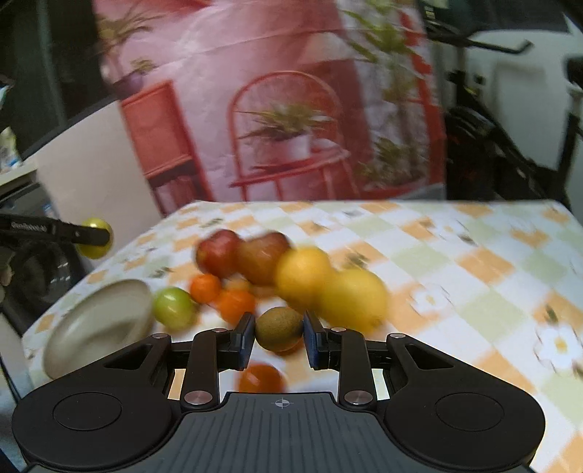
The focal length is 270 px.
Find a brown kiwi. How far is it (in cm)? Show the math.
Location: (279, 326)
Edge pixels: (279, 306), (279, 353)
Size in pixels = 353 - 306 = 47 px
Physical size ~ 2.4 cm
Distance from the camera = focal length * physical size / size in pixels = 270 * 2.4 / 47 = 13.8 cm
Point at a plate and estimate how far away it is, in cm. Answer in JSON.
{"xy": [98, 324], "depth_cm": 32.1}
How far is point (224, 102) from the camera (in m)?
0.793
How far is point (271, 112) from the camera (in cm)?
84.3
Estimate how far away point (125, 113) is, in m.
0.727
